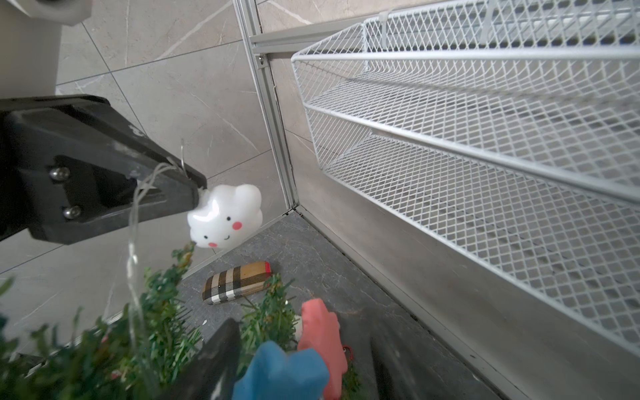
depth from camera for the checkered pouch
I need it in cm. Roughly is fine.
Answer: 49
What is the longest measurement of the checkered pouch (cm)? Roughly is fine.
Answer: 15
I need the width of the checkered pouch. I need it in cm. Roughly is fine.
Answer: 6
